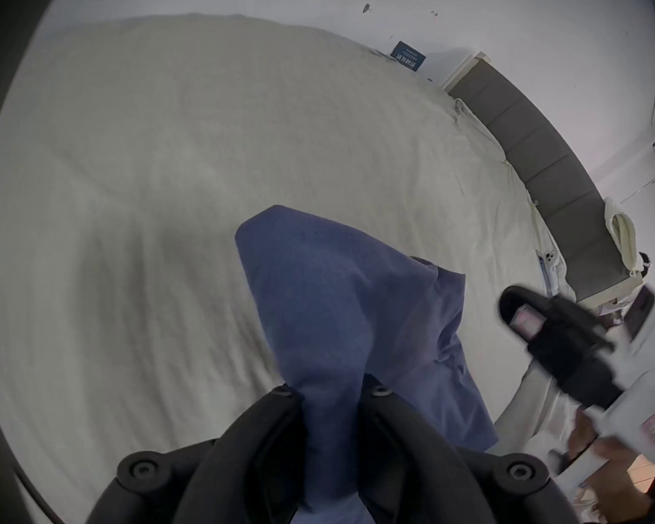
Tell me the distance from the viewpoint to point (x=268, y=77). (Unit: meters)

Estimated at 0.297m.

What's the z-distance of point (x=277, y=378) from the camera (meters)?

Point (x=277, y=378) sits about 0.153m away.

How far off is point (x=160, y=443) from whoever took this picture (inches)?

Maybe 3.9in.

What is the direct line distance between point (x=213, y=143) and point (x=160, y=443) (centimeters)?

Roughly 25.7cm.

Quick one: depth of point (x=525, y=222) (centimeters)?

About 56.5cm.

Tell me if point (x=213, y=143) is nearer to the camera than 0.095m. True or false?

False.

